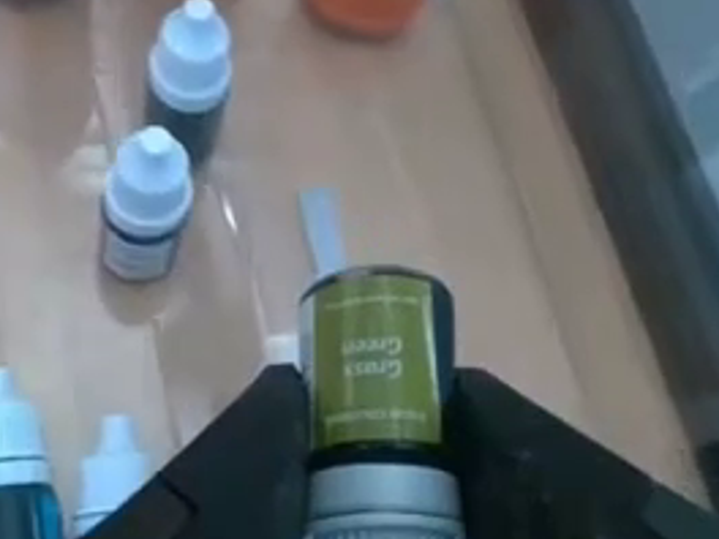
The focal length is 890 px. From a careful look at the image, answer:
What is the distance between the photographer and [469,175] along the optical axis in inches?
9.06

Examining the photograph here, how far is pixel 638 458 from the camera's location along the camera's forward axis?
0.21m

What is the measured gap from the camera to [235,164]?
0.697 ft

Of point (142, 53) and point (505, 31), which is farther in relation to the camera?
point (505, 31)

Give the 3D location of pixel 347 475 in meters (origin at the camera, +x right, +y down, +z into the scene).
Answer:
(-0.001, 0.022, 0.093)

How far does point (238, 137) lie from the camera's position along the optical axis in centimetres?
21.6

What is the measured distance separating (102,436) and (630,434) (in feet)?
0.41

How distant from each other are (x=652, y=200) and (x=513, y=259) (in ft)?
0.15

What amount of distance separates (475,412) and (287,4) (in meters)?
0.17

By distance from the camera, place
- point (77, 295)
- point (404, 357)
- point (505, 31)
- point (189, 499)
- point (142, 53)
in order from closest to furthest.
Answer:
point (189, 499) < point (404, 357) < point (77, 295) < point (142, 53) < point (505, 31)

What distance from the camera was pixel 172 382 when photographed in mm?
188

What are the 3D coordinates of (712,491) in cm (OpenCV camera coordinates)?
(8.3, 5.3, 21.5)

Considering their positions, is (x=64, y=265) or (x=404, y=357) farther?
(x=64, y=265)

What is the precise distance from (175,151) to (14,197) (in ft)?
0.17

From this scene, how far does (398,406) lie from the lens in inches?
3.76

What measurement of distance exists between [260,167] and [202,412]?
62 millimetres

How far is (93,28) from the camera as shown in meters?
0.22

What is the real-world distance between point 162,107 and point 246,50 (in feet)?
0.17

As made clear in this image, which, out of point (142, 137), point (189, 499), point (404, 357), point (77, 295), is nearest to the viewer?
point (189, 499)

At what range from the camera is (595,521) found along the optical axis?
0.234 feet

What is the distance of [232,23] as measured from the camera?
0.23 m

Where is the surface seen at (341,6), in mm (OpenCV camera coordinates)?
(-5, -67, 227)

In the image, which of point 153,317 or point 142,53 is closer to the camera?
point 153,317
